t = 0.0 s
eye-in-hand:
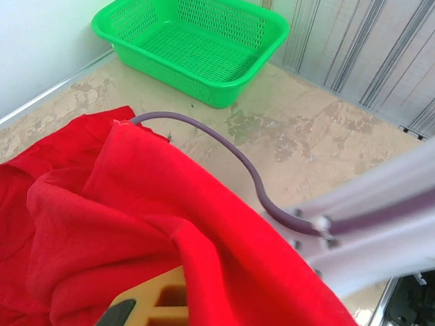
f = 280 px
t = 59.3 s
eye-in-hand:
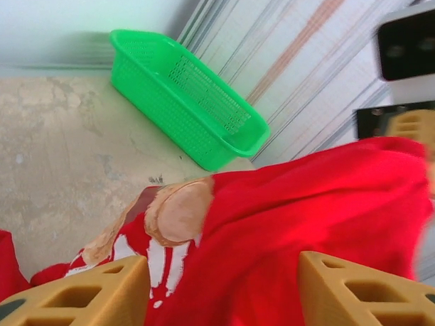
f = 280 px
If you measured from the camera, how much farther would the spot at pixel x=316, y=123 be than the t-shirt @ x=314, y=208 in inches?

23.6 inches

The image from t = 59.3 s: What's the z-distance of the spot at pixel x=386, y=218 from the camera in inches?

4.6 inches

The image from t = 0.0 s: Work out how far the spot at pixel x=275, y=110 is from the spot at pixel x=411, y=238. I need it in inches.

18.9 inches

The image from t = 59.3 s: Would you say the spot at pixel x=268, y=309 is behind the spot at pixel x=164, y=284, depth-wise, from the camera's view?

No

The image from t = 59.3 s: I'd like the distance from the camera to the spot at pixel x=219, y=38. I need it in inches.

29.9 inches

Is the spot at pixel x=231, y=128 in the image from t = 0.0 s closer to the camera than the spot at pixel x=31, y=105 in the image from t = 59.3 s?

No

